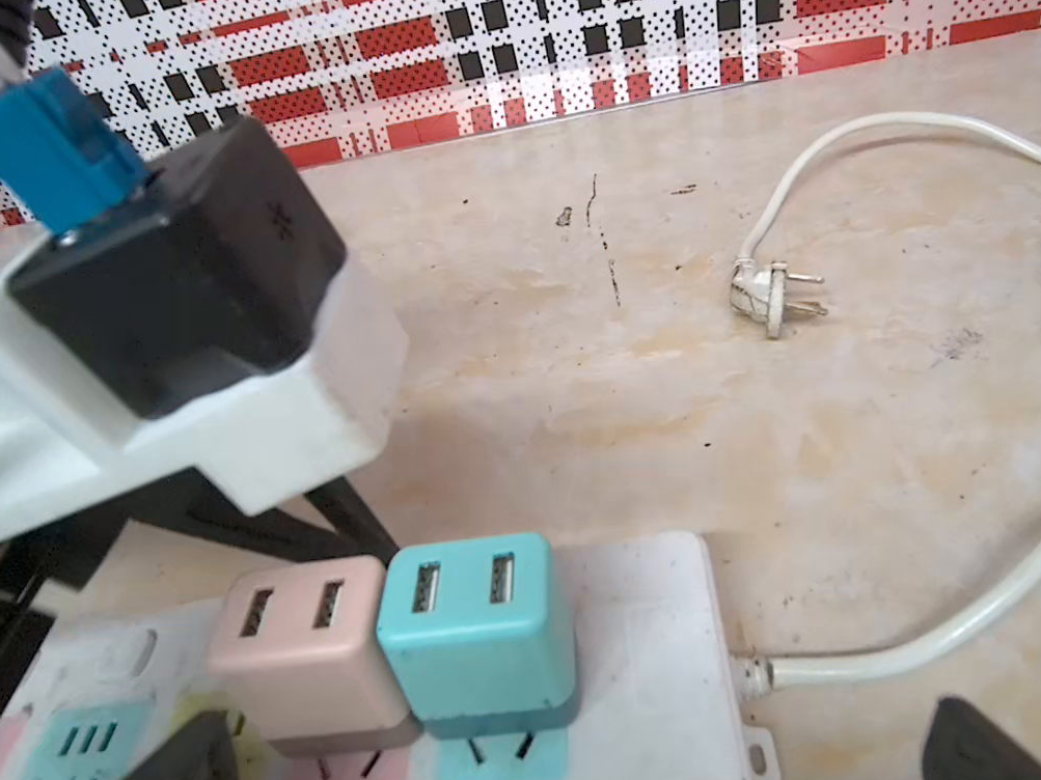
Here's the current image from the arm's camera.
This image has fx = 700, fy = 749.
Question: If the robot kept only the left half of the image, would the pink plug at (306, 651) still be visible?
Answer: Yes.

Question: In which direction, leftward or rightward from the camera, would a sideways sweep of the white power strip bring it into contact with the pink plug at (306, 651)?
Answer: Leftward.

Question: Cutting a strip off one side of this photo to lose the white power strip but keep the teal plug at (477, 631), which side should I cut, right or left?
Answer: Right.

